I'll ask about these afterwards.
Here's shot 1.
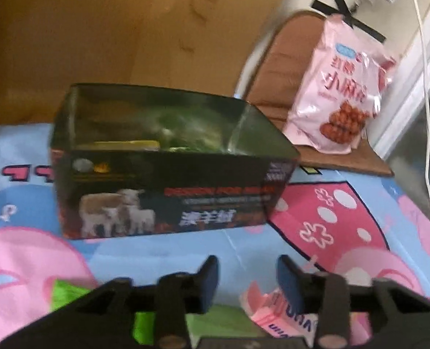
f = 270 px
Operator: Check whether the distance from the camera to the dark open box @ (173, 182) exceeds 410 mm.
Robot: No.
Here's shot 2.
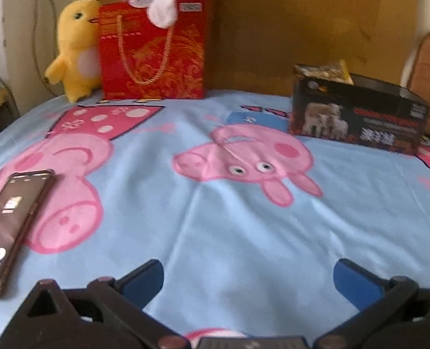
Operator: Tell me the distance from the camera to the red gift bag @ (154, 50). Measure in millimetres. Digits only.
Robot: 435
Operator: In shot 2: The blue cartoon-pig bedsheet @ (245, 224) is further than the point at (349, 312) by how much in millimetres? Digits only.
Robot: 68
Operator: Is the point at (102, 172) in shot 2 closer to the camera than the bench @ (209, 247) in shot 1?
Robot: No.
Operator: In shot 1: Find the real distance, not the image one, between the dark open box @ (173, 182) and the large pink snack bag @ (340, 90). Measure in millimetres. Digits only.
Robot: 320
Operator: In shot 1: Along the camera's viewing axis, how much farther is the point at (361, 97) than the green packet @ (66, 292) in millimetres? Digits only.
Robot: 248
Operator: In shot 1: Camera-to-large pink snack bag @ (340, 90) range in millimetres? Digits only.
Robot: 379
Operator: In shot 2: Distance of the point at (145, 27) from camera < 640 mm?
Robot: Yes.
